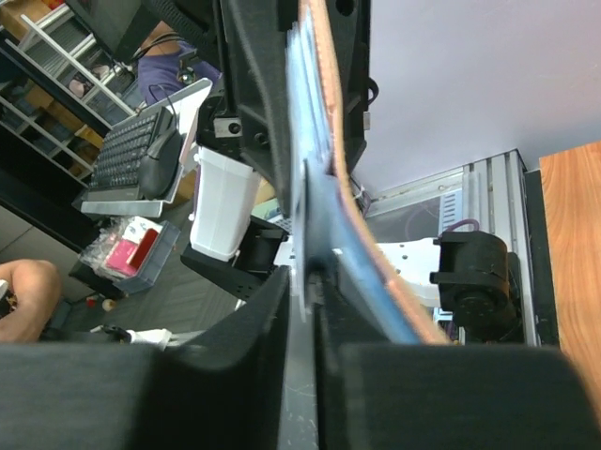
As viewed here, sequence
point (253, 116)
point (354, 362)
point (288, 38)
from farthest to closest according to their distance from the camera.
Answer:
point (253, 116)
point (288, 38)
point (354, 362)

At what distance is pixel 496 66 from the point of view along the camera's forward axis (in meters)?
0.552

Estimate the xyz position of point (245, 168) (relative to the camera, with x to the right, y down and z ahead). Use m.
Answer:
(-0.048, -0.050, 0.359)

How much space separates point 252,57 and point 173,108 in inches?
19.09

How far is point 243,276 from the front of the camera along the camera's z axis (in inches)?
18.84

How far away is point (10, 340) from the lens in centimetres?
79.4

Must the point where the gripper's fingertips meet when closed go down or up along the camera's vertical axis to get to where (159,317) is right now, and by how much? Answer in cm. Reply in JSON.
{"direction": "down", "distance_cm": 66.2}

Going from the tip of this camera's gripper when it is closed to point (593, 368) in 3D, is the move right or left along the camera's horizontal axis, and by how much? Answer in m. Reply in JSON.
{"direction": "right", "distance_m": 0.299}

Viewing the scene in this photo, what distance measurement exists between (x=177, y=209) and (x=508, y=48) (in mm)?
4018

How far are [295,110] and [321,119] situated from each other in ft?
0.046

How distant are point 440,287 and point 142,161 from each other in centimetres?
39.9

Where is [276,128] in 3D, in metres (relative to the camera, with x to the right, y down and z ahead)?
(-0.008, -0.033, 0.140)

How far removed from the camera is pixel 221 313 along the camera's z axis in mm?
2511

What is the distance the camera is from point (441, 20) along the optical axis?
20.72 inches

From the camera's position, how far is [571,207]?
20.50 inches

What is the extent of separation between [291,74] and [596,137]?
25.12 inches

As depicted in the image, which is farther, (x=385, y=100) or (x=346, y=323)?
(x=385, y=100)

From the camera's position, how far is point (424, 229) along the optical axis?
0.671 metres

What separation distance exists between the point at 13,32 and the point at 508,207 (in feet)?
14.585

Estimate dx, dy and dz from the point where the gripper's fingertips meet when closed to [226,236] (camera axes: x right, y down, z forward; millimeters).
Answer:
(-79, -6, 286)

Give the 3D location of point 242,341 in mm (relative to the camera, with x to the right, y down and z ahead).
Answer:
(-11, 23, 79)

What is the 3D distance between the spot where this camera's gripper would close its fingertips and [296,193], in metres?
0.033

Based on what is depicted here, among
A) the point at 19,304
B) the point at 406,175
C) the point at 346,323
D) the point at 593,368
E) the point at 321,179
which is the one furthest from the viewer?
the point at 19,304

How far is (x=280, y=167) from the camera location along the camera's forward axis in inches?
5.48

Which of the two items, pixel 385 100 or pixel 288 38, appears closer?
pixel 288 38

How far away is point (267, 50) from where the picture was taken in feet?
0.488

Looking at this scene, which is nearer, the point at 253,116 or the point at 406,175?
the point at 253,116
